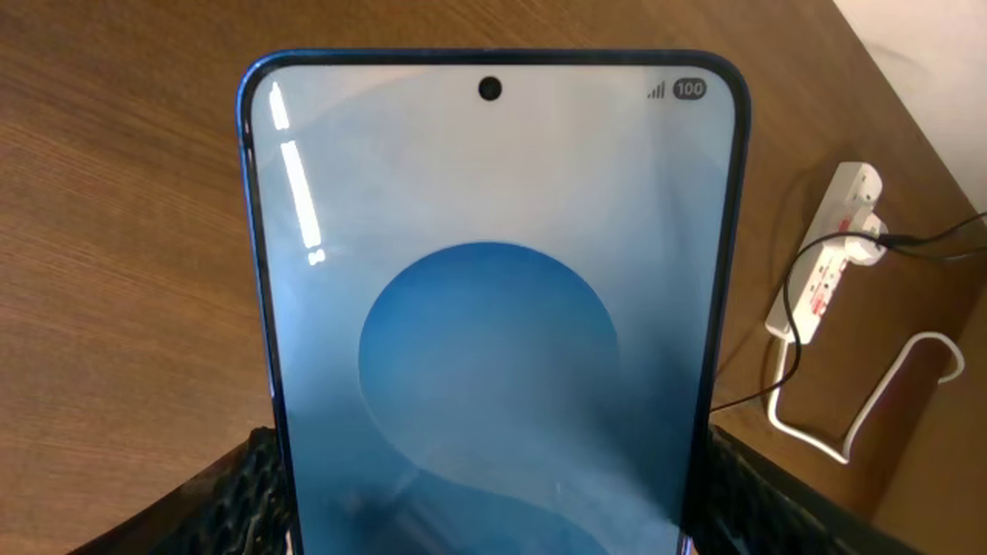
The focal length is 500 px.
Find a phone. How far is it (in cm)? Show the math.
Location: (495, 190)
Opposite edges: (261, 302), (724, 302)
Size in pixels = 724 - 261 = 463 px
Real size: about 7.4 cm
Depth = focal length * real size / size in pixels = 500 * 7.4 / 463 = 8.0 cm
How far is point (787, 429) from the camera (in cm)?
61.2
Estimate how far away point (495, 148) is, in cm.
7.3
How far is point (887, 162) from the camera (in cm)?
59.8
